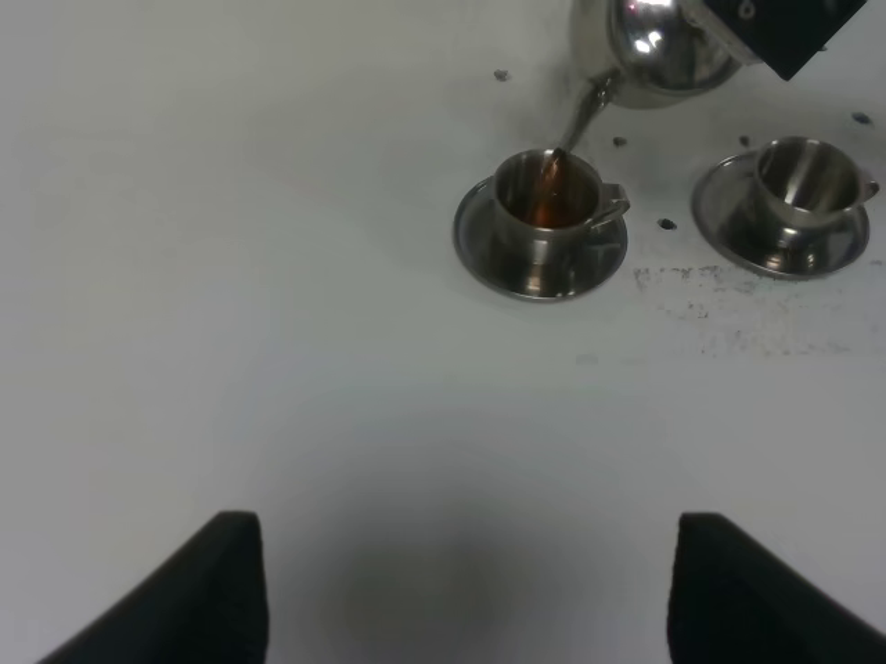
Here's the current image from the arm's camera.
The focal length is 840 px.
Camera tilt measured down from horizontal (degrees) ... 55°
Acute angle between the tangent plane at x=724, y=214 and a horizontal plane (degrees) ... 30°
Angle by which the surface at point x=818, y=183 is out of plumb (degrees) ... 31°
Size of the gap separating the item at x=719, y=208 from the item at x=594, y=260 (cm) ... 4.1 centimeters
